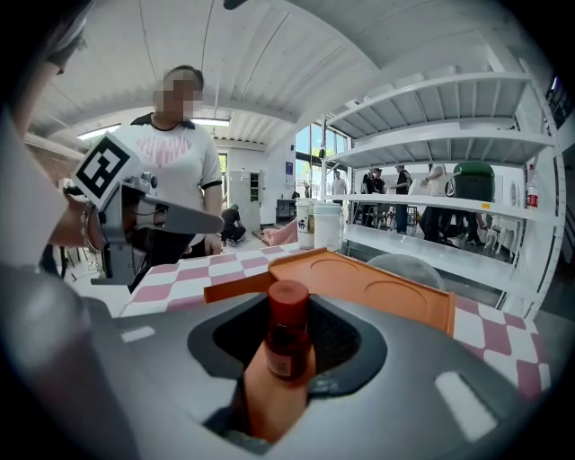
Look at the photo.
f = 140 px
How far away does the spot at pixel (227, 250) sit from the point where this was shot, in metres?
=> 2.516 metres
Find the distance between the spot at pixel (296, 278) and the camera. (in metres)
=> 0.194 metres
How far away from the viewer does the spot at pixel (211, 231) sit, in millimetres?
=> 171 millimetres
